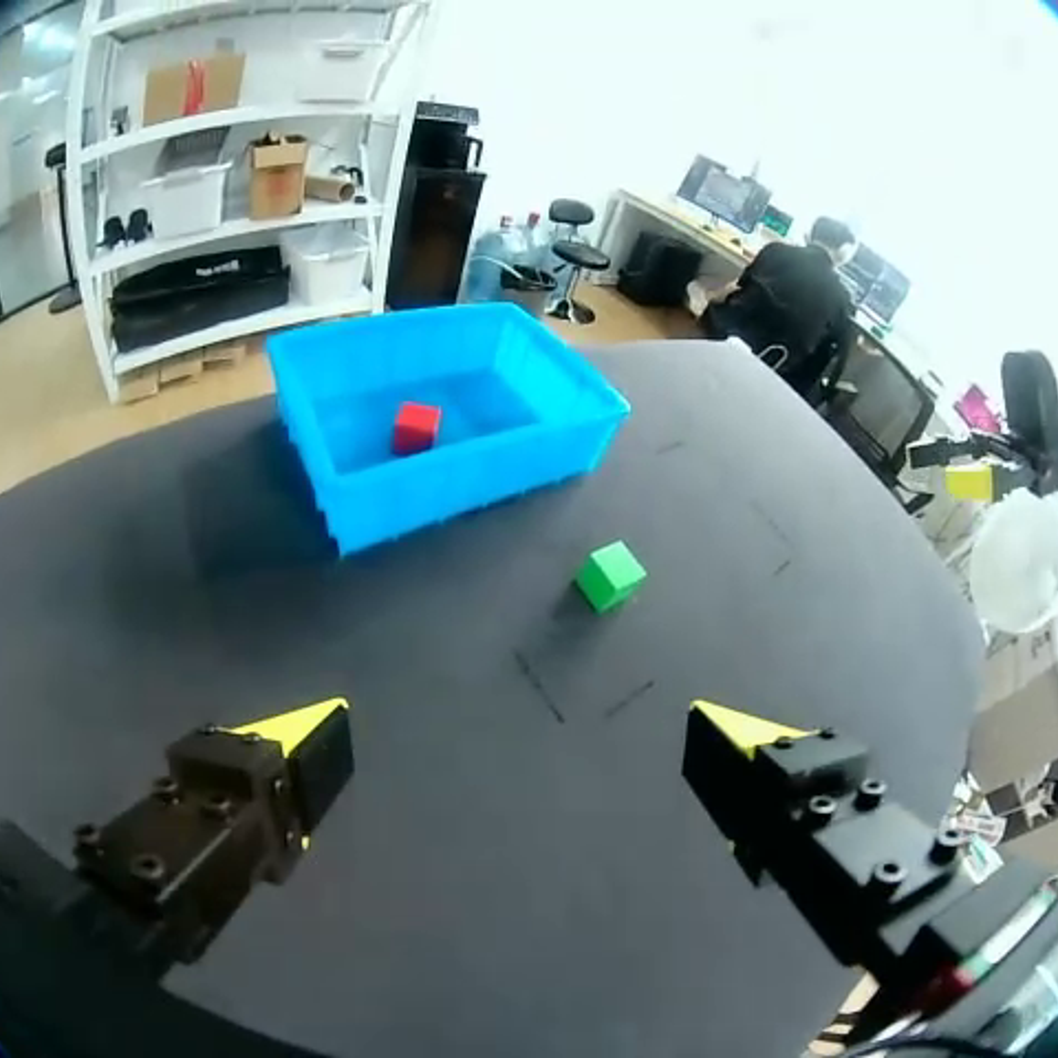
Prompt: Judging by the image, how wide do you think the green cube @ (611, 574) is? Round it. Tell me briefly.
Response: 4 cm or so.

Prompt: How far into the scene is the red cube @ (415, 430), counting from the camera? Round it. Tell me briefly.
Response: I'd estimate 31 cm.

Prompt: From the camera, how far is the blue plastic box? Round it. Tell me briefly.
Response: The blue plastic box sits about 40 cm away.

